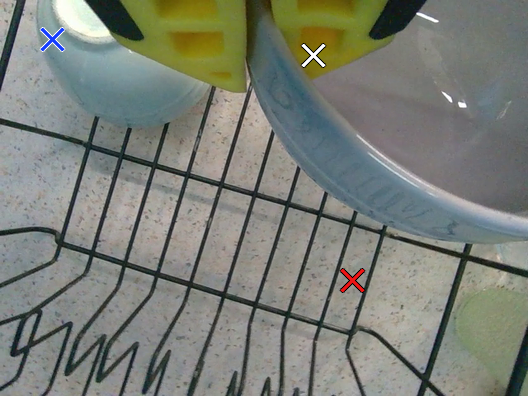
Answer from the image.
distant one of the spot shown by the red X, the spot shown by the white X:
the spot shown by the red X
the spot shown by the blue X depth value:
0.17 m
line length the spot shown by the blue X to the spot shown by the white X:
0.17 m
